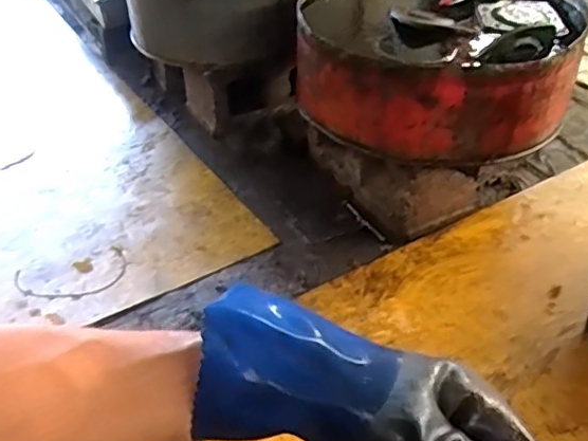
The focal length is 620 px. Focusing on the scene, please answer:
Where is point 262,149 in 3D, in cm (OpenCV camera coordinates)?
(-7.5, -16.9, 147.3)

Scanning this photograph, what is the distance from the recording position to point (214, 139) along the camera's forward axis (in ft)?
4.760

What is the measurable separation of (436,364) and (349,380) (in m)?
0.052

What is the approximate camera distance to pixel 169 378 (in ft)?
1.162

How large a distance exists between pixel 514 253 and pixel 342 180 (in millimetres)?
379

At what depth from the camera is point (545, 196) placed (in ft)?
4.301

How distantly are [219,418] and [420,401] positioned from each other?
114 mm

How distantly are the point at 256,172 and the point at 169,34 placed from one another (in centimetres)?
36.6

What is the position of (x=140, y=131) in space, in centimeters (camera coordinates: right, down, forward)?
(-37.8, -21.8, 150.6)

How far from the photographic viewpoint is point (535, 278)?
114.5cm

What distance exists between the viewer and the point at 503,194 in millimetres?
1352

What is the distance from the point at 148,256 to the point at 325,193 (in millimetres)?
398

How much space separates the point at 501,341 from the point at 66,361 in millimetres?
846

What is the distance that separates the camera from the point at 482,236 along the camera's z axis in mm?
1227

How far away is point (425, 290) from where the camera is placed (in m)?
1.119

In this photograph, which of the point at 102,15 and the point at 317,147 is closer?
the point at 317,147

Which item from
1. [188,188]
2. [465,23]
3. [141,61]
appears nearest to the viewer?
[465,23]

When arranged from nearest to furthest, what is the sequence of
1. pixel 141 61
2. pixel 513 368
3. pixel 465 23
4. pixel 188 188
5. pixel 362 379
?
pixel 362 379 → pixel 513 368 → pixel 465 23 → pixel 188 188 → pixel 141 61

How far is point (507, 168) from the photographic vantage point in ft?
4.530

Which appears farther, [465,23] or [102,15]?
[102,15]

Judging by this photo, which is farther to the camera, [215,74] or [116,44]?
[116,44]

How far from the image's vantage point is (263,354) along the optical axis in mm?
343

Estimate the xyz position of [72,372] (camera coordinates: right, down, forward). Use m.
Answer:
(-0.124, 0.085, 0.343)
